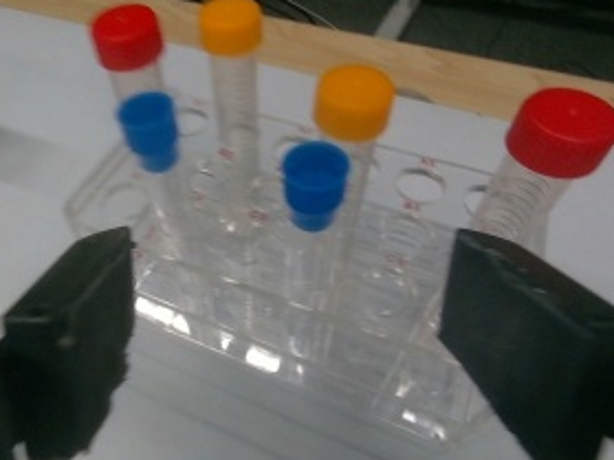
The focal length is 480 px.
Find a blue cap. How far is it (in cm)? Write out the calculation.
Position in the image: (315, 166)
Edge pixels: (315, 141), (315, 230)
Span in pixels = 230 - 141 = 89 px
True span ≈ 2.2 cm
Distance from the camera = focal length · true span / span in pixels = 480 · 2.2 / 89 = 11.9 cm
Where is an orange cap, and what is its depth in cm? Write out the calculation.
Position in the image: (353, 100)
Edge pixels: (347, 138), (361, 67)
Span in pixels = √((361 - 347)² + (138 - 67)²) = 72 px
True span ≈ 2.0 cm
Distance from the camera = focal length · true span / span in pixels = 480 · 2.0 / 72 = 13.3 cm
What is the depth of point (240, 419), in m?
0.192
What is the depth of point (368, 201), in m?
0.162
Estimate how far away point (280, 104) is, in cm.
31.6
